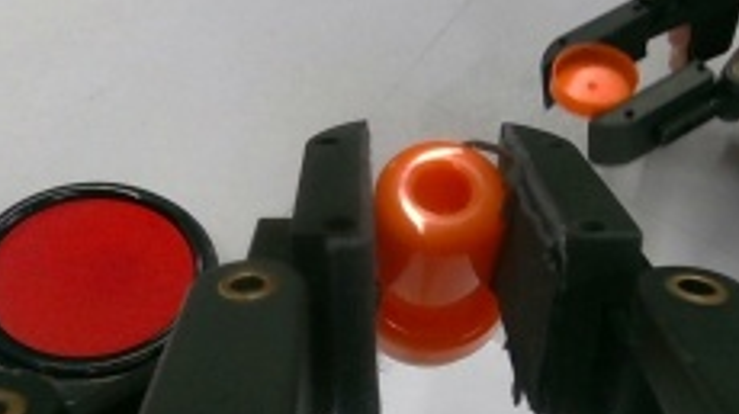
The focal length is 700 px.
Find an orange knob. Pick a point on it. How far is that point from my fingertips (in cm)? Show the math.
Where the fingertips would meet: pixel (416, 220), depth: about 10.8 cm
Orange knob: pixel (438, 184), depth: about 9.6 cm
Forward = object depth - fingertip depth = 9.6 - 10.8 = -1.2 cm
Right of the fingertips: about 0.3 cm
Down from the fingertips: about -0.4 cm
Straight-line distance = sqrt(forward^2 + right^2 + down^2) = sqrt((-1.2)^2 + 0.3^2 + (-0.4)^2) = 1.3 cm
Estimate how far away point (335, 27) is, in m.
0.32
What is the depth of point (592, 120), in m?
0.21
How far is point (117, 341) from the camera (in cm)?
18.4
